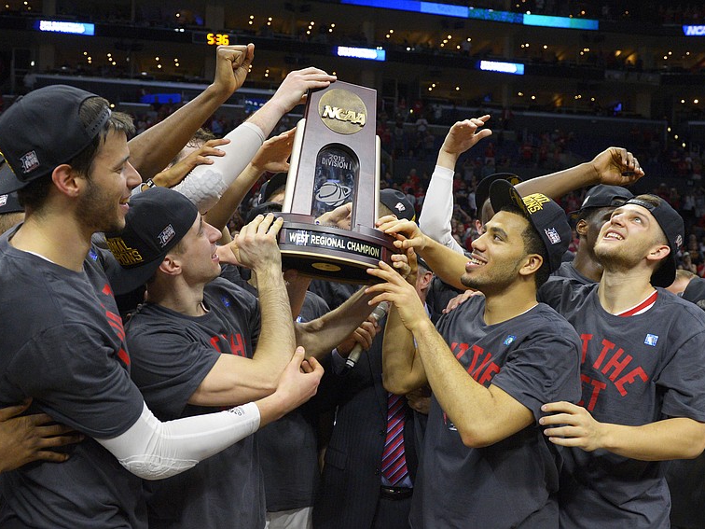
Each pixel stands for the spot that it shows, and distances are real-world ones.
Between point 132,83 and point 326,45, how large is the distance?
669 centimetres

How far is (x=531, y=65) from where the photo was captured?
27981 mm

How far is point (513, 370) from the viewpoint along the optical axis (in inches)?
100

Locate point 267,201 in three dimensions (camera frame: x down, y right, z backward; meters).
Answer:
(-0.34, -0.45, -3.94)

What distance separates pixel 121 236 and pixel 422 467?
1.39 metres

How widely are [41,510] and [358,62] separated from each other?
26.4 meters

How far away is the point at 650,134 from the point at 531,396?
26.8 metres

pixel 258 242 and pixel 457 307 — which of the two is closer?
pixel 258 242

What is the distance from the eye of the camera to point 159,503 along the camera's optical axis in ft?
7.74

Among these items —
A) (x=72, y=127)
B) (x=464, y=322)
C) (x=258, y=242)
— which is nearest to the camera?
(x=72, y=127)

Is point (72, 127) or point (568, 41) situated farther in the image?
point (568, 41)

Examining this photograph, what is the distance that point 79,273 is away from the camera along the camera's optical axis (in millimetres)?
2060

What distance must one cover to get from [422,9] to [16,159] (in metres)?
27.1

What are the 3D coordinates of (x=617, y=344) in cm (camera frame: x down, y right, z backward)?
(31, 104, -289)

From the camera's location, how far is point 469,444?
96.4 inches

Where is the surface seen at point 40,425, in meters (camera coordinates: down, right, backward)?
(0.43, -0.84, -2.01)

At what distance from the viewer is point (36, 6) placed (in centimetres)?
2752

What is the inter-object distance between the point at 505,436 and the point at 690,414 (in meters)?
0.74

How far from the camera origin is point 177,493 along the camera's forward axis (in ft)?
7.76

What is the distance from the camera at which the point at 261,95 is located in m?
24.3

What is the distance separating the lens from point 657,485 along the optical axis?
2850 millimetres

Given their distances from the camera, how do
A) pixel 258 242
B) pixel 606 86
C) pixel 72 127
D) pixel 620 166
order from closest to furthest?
1. pixel 72 127
2. pixel 258 242
3. pixel 620 166
4. pixel 606 86
